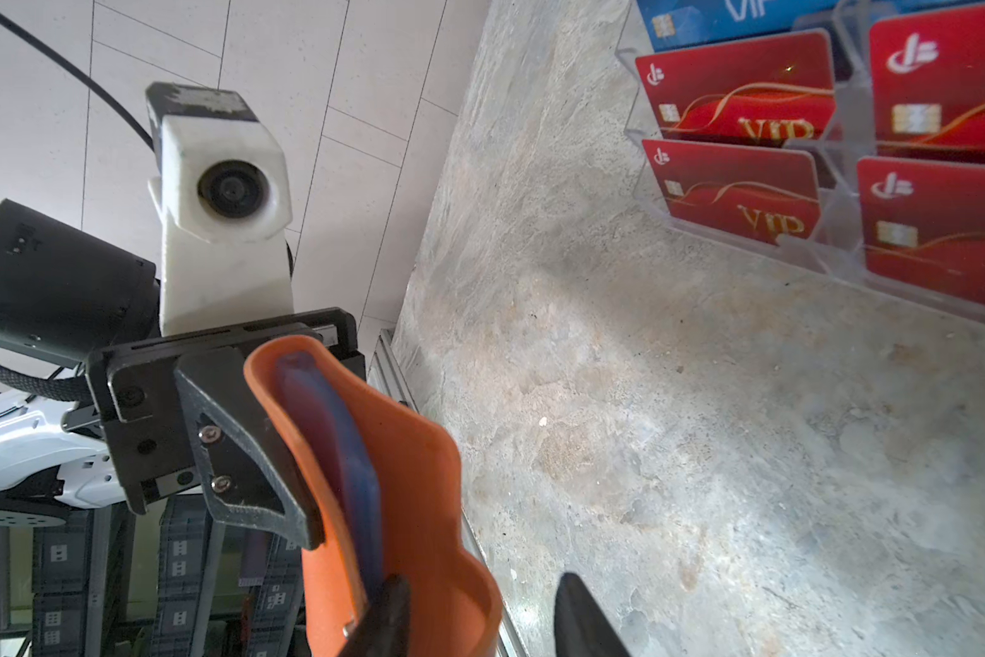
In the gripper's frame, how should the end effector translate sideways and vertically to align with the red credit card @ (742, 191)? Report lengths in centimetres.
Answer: 11.6 centimetres to the right, 6.5 centimetres up.
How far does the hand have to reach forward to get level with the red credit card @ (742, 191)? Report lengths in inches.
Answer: Approx. 5.0 inches.
